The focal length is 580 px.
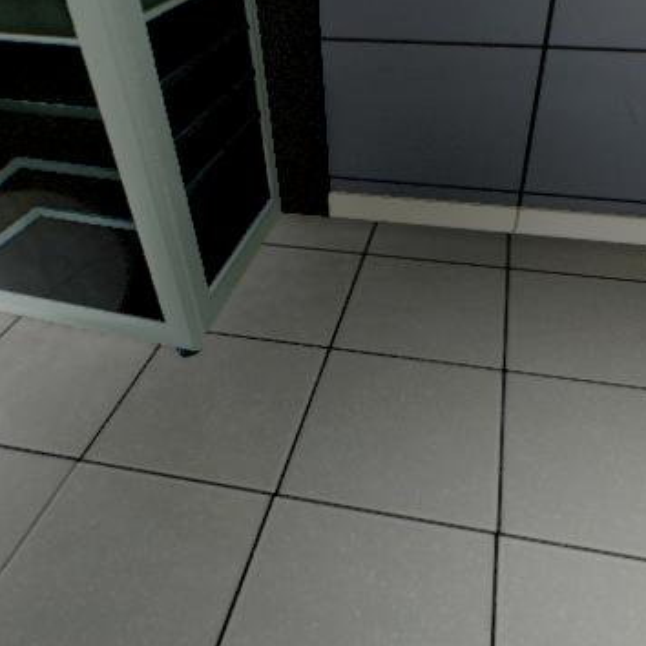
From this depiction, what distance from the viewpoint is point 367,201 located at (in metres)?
2.20

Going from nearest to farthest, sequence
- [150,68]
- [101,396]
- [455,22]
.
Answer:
[150,68] → [101,396] → [455,22]

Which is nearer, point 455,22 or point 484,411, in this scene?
point 484,411

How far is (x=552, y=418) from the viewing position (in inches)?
57.3

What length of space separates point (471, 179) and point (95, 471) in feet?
4.96

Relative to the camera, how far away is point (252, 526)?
1.30 m

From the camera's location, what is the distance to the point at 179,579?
1.22 meters

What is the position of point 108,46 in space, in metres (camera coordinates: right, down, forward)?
(-0.42, -0.55, 1.19)

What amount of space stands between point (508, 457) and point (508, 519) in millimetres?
166

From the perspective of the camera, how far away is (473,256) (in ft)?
6.64

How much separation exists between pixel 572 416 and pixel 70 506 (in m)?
1.22

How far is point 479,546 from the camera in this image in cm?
122

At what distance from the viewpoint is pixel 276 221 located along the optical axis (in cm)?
229

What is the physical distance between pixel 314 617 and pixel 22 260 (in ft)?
4.25

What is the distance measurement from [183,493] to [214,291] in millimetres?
668

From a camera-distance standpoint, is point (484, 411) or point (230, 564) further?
point (484, 411)

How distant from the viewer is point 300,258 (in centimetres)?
208

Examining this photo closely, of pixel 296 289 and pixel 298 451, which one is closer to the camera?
pixel 298 451

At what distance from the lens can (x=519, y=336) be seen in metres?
1.70

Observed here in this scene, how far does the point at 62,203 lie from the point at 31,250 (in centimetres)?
25

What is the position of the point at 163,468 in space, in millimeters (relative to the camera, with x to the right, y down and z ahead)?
(-376, 346, 1435)

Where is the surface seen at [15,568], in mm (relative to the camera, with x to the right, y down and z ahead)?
(-632, 509, 1271)

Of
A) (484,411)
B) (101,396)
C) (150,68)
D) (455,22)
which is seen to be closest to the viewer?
(150,68)
